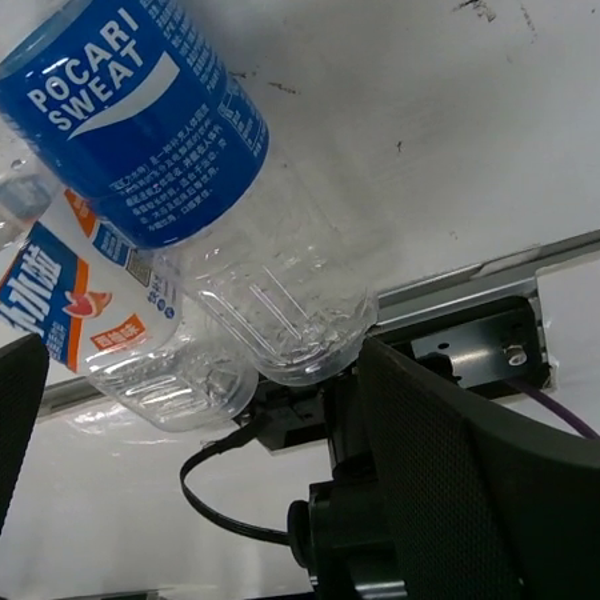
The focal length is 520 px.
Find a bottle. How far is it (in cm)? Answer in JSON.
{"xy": [99, 70], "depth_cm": 13.5}
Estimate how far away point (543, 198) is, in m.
0.231
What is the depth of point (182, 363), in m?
0.229
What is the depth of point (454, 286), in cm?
27.7
